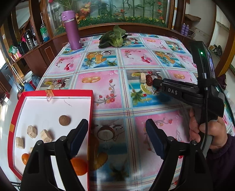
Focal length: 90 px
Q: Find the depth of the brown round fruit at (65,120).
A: 15.0 cm
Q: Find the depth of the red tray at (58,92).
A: 18.4 cm
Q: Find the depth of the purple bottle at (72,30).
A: 29.6 cm
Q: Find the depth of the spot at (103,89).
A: 22.1 cm
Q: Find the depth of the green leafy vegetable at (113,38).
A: 32.1 cm
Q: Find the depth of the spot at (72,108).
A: 18.4 cm
